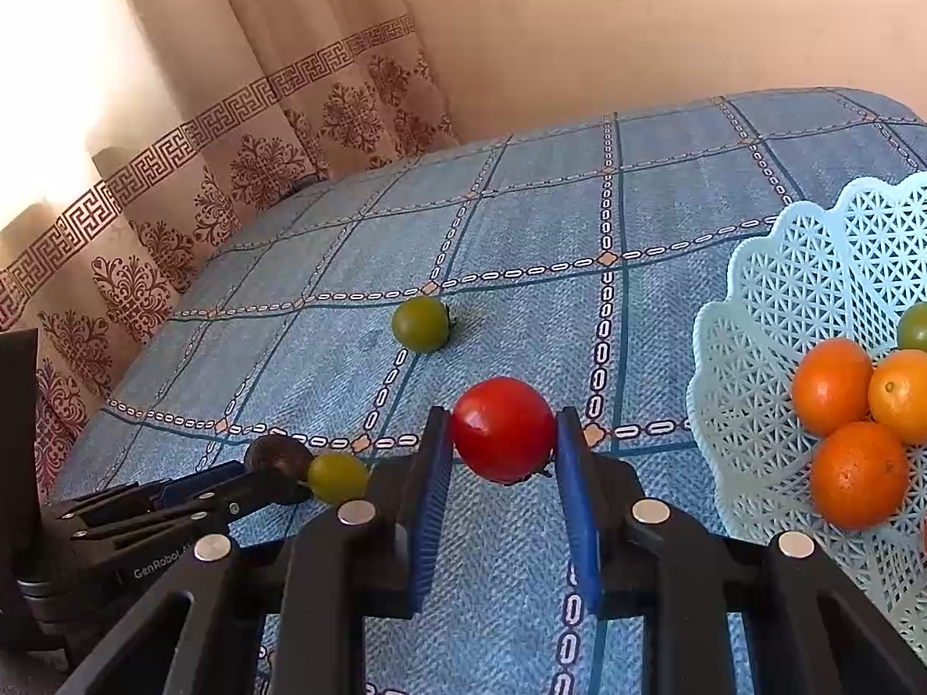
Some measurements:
The orange located at (857, 482) is offset from the red tomato located at (502, 419), in the camera's directions, by 11.4 cm to the right, 2.9 cm down and 0.3 cm back.
The orange located at (857, 482), as compared with the green fruit located at (419, 321), is found further to the right in the image.
the depth move for the orange located at (857, 482) to reach the green fruit located at (419, 321), relative to the camera, is farther
Vertical direction in the photo, the orange located at (857, 482) to the green fruit located at (419, 321): up.
